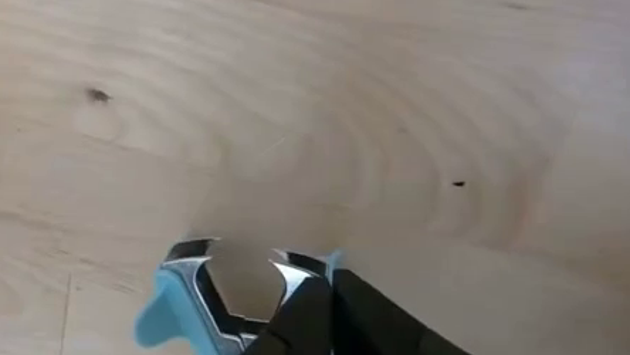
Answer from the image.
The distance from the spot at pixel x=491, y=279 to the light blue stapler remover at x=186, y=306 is 3.4 inches.
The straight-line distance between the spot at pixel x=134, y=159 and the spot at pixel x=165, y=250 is 1.1 inches.
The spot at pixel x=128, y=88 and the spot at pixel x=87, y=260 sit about 2.2 inches from each other.
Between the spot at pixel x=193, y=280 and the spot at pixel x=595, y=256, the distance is 4.3 inches.
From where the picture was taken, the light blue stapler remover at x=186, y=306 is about 5.2 inches away.
